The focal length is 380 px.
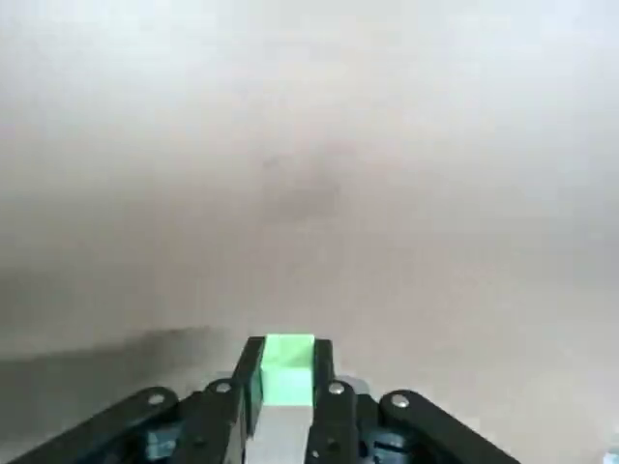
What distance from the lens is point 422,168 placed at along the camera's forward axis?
8.34 inches

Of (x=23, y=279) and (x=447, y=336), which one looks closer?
(x=23, y=279)

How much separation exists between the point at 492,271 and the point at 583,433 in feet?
0.59

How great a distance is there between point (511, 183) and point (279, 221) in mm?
143

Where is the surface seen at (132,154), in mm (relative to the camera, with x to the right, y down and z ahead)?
(-86, -40, 180)

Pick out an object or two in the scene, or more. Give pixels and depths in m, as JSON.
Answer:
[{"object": "bare desk", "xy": [309, 146], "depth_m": 0.196}]

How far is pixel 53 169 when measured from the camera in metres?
0.17

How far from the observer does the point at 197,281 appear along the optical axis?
0.20 meters

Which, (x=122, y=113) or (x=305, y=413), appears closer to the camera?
(x=122, y=113)

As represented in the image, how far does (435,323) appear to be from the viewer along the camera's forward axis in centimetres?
24.2

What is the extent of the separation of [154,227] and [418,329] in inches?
6.66

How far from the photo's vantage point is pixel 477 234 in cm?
23.1

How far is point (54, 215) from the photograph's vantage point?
0.18m

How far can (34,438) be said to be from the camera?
0.682ft

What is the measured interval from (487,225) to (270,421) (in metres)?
0.18

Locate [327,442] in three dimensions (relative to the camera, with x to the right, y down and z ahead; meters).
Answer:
(0.003, 0.043, 0.079)

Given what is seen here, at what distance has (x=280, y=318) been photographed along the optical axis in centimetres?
21.8

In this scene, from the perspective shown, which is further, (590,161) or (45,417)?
(590,161)
